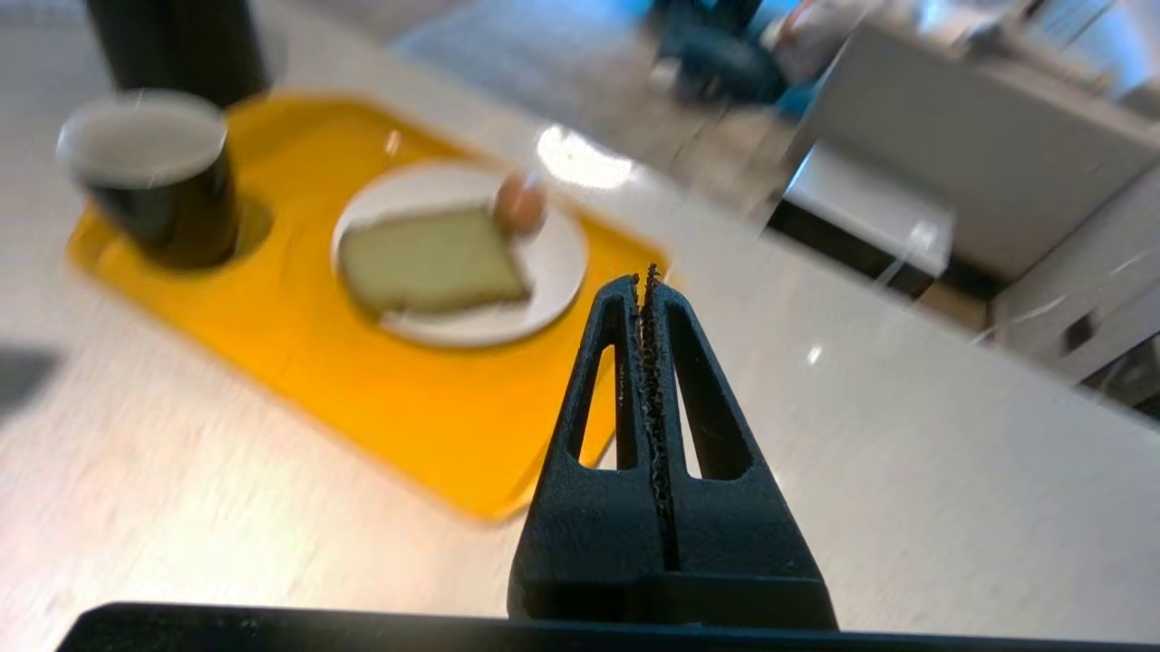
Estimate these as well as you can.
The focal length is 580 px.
From this photo, how wide is the pale green bread? Best guess: 0.130 metres.
Could you work out the distance between the black mug at (142, 152) and the tray at (449, 410)? Somewhere around 0.288 metres.
What's the camera's distance to the pale green bread? 0.450 metres, roughly.
